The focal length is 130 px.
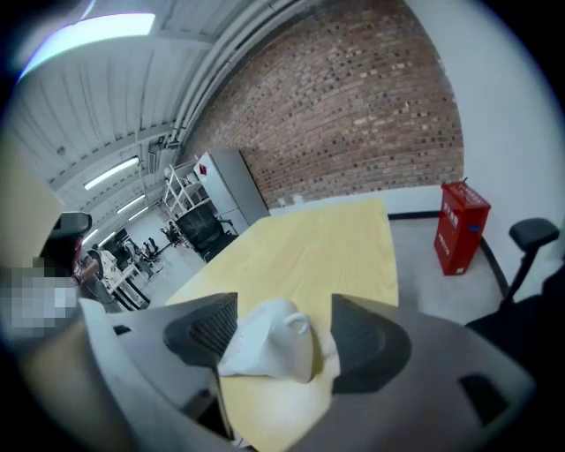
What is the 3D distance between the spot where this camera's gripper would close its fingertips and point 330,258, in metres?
0.196

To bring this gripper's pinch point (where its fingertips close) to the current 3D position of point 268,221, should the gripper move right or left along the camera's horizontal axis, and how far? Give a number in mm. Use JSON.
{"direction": "left", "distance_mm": 63}

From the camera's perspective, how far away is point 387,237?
0.239m

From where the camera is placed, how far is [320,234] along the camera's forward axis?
36.1 cm

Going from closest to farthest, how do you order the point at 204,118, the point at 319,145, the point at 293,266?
the point at 293,266, the point at 319,145, the point at 204,118

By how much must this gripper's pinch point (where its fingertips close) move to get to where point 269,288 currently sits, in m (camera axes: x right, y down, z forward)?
(-0.022, 0.076, 0.160)

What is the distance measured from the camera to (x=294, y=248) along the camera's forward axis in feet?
1.163

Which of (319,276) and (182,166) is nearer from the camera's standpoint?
(319,276)

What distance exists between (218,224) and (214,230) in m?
0.103

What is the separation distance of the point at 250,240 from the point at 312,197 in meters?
1.352

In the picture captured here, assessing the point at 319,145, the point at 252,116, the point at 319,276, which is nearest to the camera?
the point at 319,276

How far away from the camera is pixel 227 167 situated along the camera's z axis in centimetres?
160.5

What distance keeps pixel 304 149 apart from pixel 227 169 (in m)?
1.012

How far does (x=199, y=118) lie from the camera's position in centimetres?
178.1

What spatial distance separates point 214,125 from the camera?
174.5cm

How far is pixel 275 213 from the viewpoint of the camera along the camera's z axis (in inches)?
86.45

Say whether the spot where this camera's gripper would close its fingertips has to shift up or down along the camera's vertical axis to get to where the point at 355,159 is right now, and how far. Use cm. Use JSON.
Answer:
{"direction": "up", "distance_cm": 74.6}

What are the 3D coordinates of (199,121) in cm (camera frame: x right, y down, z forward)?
(-155.9, -196.2, 182.3)

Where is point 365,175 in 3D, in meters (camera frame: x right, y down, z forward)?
(0.855, -0.543, 1.201)

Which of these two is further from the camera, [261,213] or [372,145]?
[261,213]

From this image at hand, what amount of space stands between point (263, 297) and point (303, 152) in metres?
1.562

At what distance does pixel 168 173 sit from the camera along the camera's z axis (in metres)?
2.325

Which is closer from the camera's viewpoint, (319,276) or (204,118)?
(319,276)

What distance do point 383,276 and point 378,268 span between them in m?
0.019

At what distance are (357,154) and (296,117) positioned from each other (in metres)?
0.762

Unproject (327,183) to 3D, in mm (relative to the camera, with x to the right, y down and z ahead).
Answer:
(512, -521, 1480)

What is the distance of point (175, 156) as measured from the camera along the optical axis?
8.498 ft
